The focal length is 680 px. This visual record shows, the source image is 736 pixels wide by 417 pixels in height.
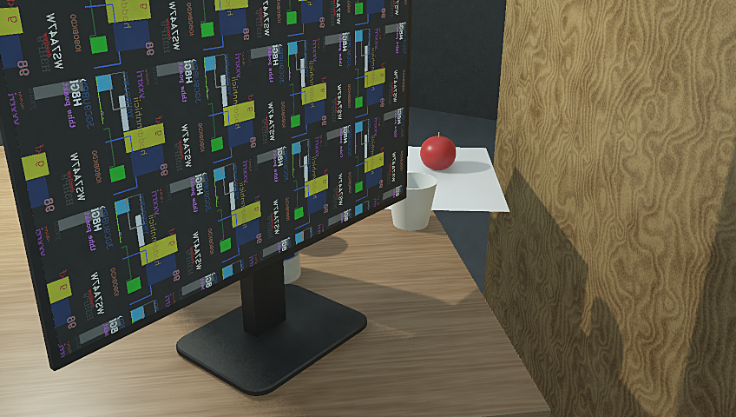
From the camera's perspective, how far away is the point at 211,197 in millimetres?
769

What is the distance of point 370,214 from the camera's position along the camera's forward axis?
1.023 metres

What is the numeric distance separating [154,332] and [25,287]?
0.261m

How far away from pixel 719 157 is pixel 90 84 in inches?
31.73

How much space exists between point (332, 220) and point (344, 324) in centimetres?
14.4

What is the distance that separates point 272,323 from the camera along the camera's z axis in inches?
36.34

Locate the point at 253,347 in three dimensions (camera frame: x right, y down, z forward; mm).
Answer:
(-148, 180, 881)

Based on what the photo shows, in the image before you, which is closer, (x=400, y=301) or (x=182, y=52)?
(x=182, y=52)

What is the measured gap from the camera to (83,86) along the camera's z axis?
61.8cm

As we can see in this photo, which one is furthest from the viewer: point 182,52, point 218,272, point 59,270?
point 218,272

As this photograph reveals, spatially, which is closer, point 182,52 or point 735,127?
point 182,52

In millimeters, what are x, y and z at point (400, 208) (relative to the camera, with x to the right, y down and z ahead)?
(58, -1, 1225)

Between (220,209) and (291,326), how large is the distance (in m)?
0.225

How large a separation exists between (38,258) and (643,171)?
3.036ft

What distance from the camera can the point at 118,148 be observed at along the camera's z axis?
661 millimetres

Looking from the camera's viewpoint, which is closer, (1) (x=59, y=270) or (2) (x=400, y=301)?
(1) (x=59, y=270)

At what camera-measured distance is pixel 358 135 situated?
3.127 feet

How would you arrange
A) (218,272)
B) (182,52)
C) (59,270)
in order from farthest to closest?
1. (218,272)
2. (182,52)
3. (59,270)

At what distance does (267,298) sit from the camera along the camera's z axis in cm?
90.2

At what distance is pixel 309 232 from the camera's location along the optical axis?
92.0 cm

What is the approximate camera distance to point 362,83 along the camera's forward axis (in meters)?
0.931

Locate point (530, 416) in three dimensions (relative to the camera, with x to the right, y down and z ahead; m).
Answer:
(0.188, 0.240, 0.789)

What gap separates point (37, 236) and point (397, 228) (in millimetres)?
724
